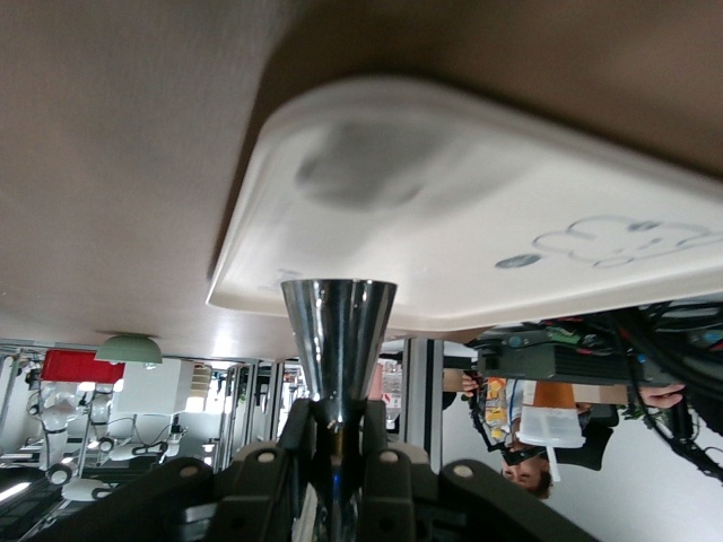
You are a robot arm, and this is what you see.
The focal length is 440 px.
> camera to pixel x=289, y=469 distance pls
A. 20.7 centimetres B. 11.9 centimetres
B. 11.9 centimetres
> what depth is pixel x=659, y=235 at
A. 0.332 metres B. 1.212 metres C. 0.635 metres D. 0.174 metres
D. 0.174 metres
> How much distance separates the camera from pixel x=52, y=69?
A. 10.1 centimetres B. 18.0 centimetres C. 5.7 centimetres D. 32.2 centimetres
A. 10.1 centimetres
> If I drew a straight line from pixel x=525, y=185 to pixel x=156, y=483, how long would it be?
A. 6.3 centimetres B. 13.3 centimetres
B. 13.3 centimetres
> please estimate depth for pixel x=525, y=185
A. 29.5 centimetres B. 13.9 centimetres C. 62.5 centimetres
B. 13.9 centimetres
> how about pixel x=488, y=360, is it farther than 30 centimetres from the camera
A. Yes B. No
A. Yes
